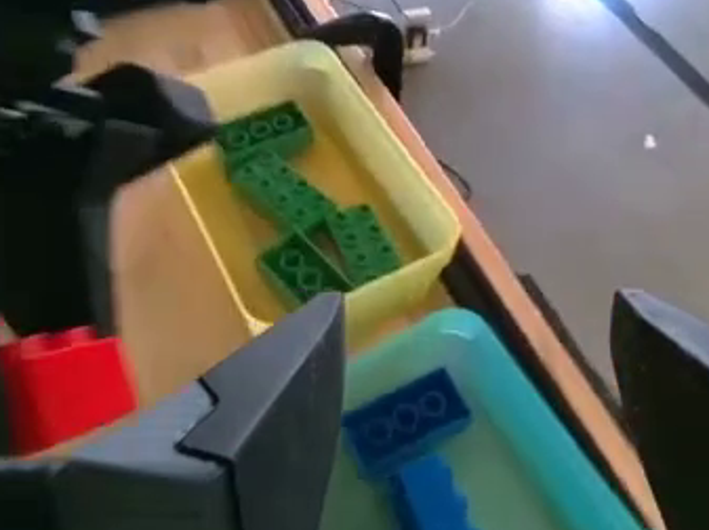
**On the horizontal interval spanning the centers of the red block at (64,369) and the green block at (297,270), which end, left or right, is the red block at (64,369) at?**
left

**If you ran np.fliplr on the photo, which side would the teal bin at (560,528) appear on, left or right?**
left

**Counting the red block at (64,369) and the green block at (297,270), how many lie further left in the image than the green block at (297,270): one or none?**
one

